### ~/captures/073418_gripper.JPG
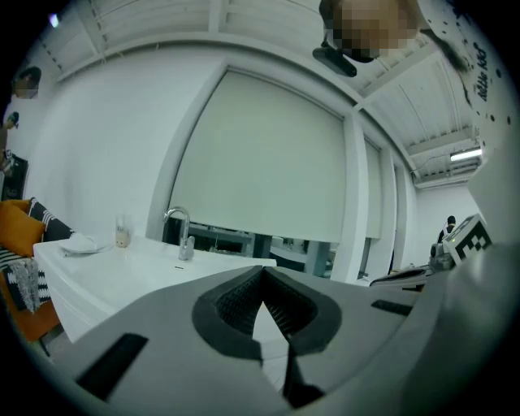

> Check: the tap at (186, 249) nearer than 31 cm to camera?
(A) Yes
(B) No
(B)
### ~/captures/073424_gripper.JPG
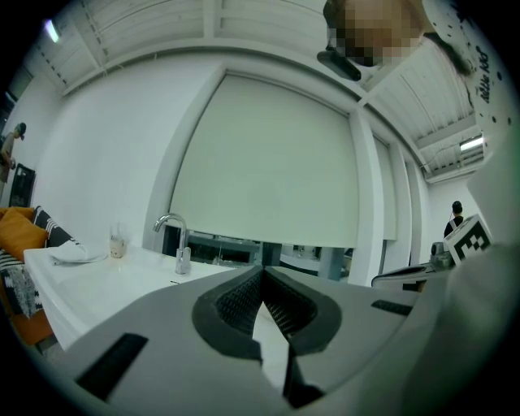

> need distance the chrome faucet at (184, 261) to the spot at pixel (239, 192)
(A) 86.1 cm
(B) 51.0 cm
(B)
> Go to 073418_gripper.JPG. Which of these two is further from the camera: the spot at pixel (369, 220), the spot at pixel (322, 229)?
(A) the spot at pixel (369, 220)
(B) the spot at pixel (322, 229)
(A)
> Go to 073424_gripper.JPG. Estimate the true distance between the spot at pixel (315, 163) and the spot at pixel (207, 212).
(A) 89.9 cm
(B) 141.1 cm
(A)
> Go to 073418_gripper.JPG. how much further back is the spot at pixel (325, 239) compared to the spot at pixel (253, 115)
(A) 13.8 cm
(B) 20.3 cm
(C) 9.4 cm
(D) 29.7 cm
(A)
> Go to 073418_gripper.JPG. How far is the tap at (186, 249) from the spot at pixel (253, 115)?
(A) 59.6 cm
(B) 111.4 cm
(B)
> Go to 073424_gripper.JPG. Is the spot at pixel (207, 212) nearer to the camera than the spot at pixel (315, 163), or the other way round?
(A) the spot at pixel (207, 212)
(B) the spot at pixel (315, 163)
(A)
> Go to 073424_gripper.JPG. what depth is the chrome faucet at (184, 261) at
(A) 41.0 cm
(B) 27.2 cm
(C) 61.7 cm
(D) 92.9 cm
(A)
